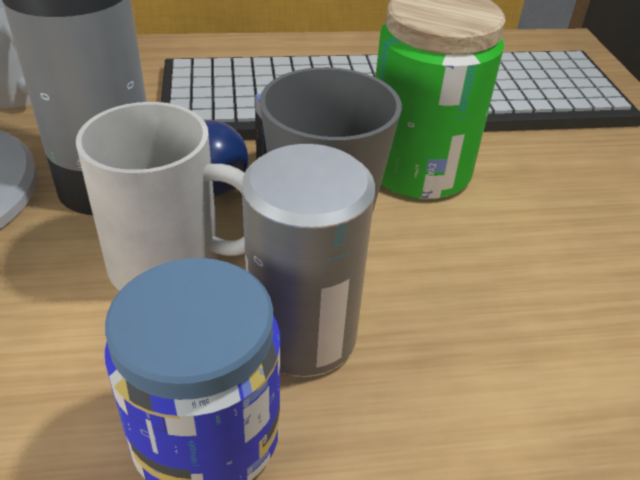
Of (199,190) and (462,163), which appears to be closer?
(199,190)

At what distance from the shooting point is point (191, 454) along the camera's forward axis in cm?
29.2

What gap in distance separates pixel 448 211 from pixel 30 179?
314mm

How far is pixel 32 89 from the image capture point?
0.42 metres

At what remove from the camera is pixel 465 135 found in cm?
47.3

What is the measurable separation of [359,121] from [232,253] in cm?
12.2

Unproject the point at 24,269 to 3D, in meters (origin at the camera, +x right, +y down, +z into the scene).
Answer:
(-0.197, 0.020, 0.437)

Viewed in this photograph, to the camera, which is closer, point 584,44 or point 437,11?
point 437,11

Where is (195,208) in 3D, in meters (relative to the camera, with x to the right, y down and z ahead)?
(-0.074, -0.019, 0.390)

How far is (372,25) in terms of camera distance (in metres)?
0.95

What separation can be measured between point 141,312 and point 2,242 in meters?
0.22

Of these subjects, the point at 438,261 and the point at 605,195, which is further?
the point at 605,195

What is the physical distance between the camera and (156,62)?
2.165 feet

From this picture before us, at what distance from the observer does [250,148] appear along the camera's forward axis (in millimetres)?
554

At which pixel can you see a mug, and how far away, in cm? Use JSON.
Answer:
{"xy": [153, 198], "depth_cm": 36.7}

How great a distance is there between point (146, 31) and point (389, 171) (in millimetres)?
560

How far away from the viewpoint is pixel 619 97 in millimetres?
616

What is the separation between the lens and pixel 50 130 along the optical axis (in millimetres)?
438
